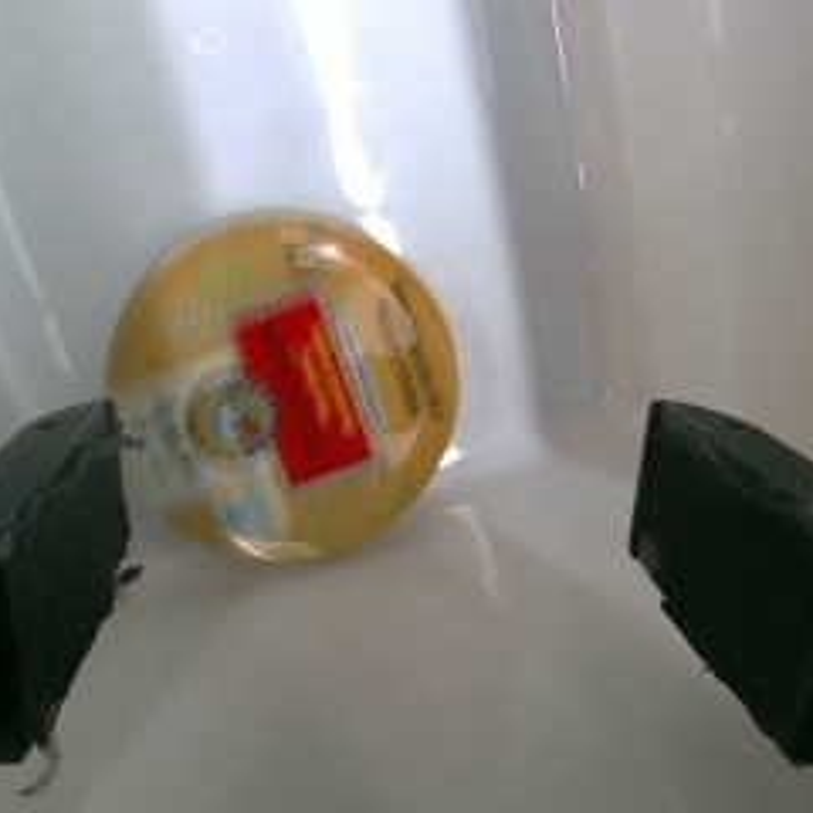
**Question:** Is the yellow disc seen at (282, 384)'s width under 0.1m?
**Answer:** yes

